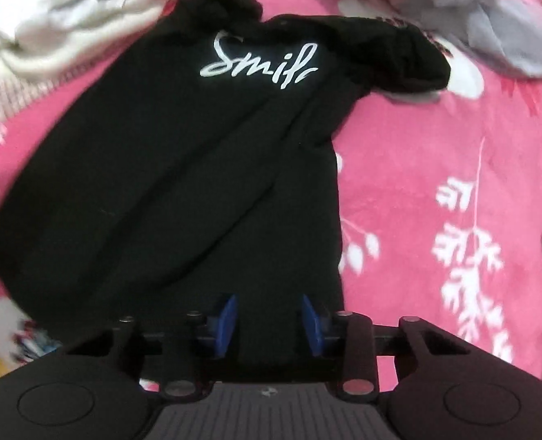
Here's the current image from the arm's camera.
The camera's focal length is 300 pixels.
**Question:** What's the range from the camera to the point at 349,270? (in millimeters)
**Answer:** Depth: 224 millimeters.

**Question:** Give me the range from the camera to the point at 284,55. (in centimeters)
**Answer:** Depth: 31.3 centimeters.

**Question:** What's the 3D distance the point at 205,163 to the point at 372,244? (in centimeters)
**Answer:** 15.1 centimeters or so.

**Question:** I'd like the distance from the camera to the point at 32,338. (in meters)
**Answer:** Roughly 0.200 meters from the viewpoint.

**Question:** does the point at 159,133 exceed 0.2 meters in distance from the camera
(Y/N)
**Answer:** Y

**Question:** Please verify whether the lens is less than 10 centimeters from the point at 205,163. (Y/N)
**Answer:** N

